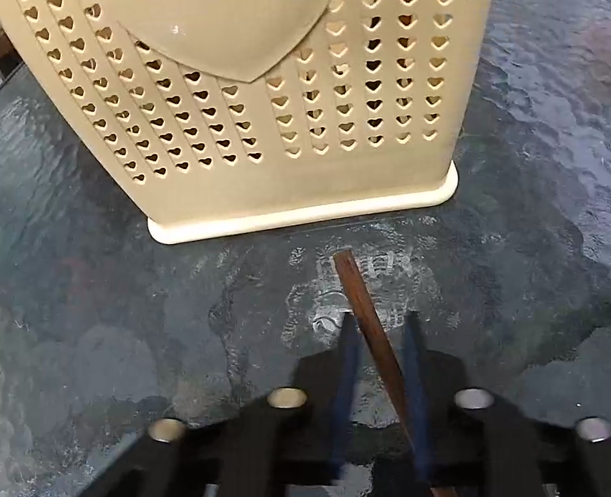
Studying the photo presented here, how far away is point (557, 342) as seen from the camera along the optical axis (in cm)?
11.5

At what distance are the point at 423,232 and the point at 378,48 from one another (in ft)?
0.25

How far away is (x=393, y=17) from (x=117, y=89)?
0.07m

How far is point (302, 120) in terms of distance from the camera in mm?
110

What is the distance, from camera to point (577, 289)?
0.12m

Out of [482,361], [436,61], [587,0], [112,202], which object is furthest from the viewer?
[587,0]

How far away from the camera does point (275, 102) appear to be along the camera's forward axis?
105 mm

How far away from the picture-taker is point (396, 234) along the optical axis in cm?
14.7

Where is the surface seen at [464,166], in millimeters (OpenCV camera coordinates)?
(68, -35, 158)

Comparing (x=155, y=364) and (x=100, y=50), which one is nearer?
(x=100, y=50)

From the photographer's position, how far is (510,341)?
11.9 centimetres

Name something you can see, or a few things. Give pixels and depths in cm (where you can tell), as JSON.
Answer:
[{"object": "beige utensil holder", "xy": [230, 1], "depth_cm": 7.5}, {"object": "round glass table", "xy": [610, 124]}, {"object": "brown chopstick", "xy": [378, 337], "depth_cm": 12.6}]

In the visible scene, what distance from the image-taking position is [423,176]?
0.448 ft

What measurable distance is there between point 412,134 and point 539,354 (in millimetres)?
86

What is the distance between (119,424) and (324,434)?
0.10 m

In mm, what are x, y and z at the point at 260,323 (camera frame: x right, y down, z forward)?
(-17, 27, 140)

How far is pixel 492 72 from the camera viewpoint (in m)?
0.19

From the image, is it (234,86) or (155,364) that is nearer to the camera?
(234,86)
